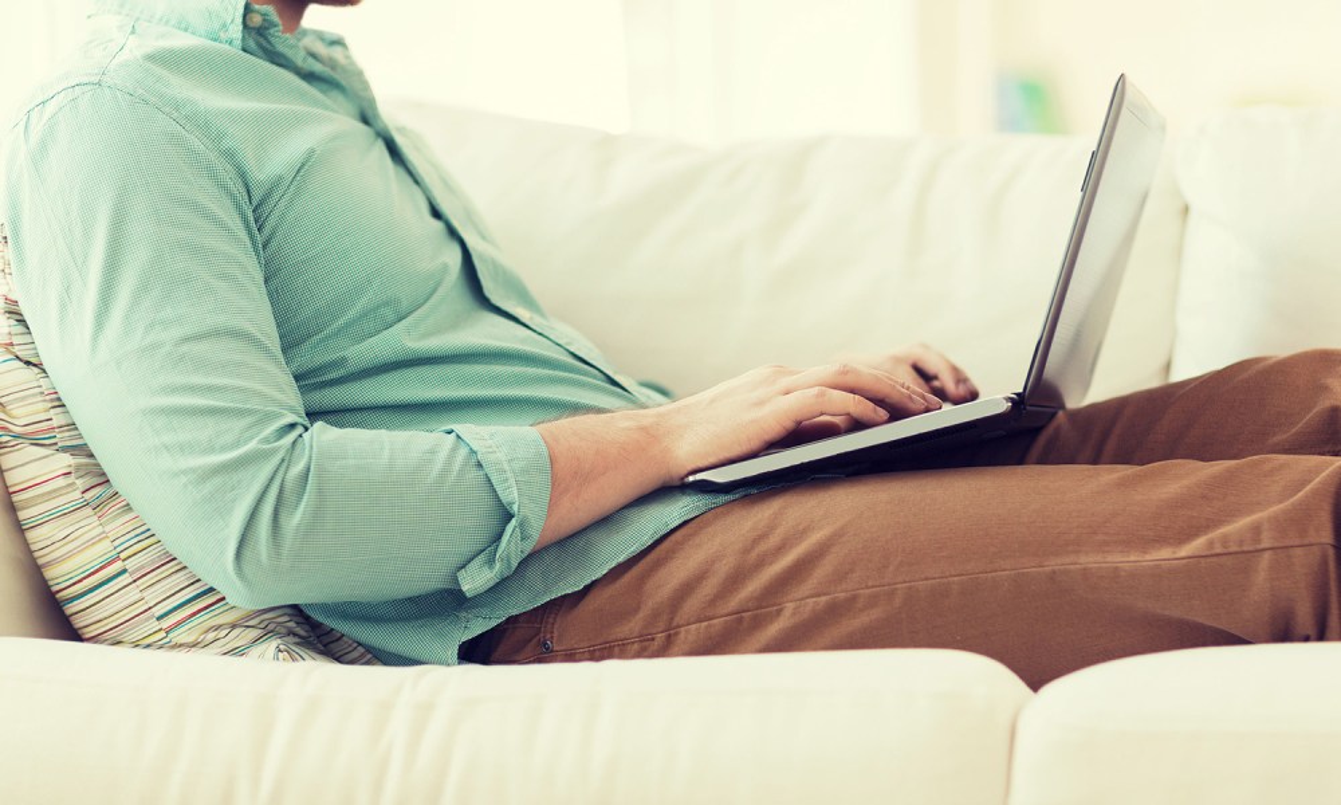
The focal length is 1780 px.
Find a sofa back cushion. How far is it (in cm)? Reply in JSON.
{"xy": [799, 243], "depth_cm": 158.4}
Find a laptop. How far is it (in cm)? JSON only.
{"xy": [1054, 345], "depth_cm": 119.0}
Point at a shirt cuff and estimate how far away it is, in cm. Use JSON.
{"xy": [515, 494], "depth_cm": 110.5}
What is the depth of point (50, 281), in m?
1.06
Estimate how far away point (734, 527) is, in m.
1.13
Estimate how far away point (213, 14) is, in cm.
123.5
